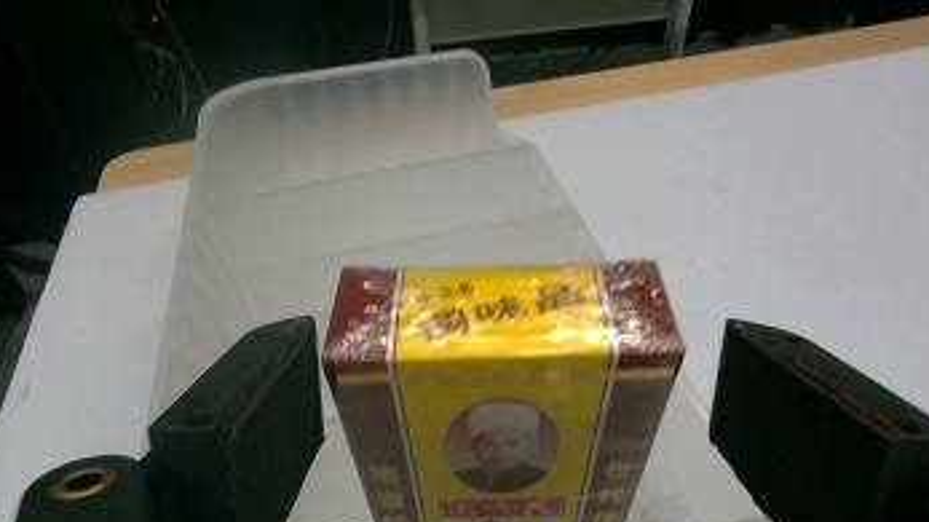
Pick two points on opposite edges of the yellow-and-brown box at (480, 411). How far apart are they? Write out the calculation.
Physical size ≈ 5.4 cm
Endpoints: (355, 450), (682, 349)
Size in the image = √((682 − 355)² + (450 − 349)²) = 342 px
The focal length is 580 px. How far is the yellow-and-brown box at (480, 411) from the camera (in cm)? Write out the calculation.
Distance = focal length × physical size / size in the image = 580 × 5.4 / 342 = 9.2 cm
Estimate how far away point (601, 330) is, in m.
0.094
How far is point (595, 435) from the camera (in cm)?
10.6
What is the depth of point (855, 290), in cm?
27.4
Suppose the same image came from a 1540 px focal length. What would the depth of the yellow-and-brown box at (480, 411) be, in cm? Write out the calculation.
Distance = focal length × physical size / size in the image = 1540 × 5.4 / 342 = 24.3 cm
